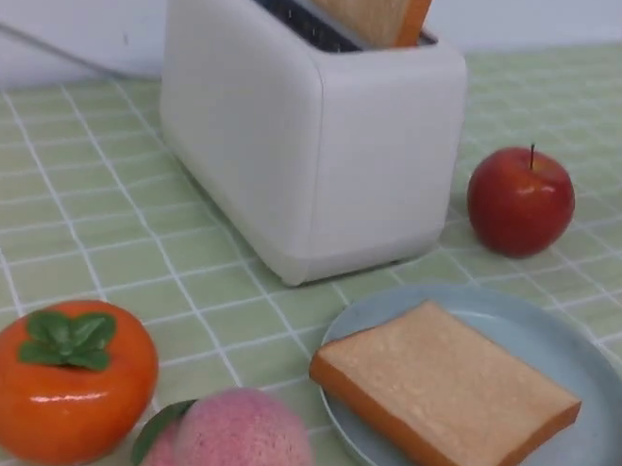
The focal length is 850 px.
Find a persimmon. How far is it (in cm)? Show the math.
Pixel: (68, 367)
Edge pixels: (10, 453), (119, 307)
Size in pixels = √((119 − 10)² + (453 − 307)²) = 182 px
Physical size ≈ 8.5 cm
Distance = focal length × physical size ÷ size in pixels = 850 × 8.5 ÷ 182 = 39.7 cm
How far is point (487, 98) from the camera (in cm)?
91.7
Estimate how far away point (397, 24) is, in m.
0.54
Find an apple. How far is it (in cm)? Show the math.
Pixel: (521, 185)
Edge pixels: (515, 147), (527, 256)
Size in pixels = √((527 − 515)² + (256 − 147)²) = 110 px
Physical size ≈ 8.2 cm
Distance = focal length × physical size ÷ size in pixels = 850 × 8.2 ÷ 110 = 63.4 cm
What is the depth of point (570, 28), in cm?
110.9
